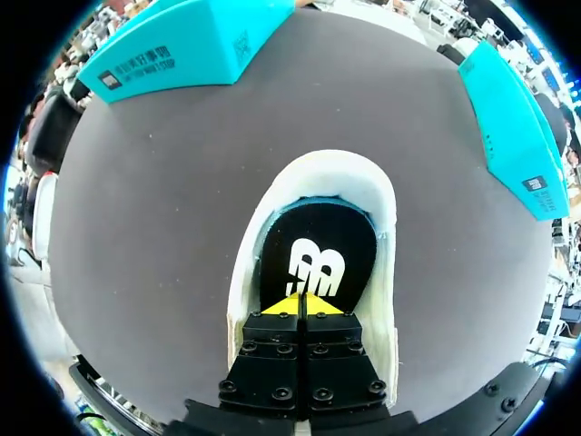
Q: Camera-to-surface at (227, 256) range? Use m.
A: 0.170
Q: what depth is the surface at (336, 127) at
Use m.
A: 0.188
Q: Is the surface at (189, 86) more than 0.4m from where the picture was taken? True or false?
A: False.
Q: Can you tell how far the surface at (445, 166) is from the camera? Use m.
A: 0.191
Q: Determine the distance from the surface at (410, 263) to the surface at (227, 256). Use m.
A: 0.187
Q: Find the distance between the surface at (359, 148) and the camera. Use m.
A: 0.187
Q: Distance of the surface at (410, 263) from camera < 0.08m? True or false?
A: False.
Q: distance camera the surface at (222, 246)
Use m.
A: 0.171
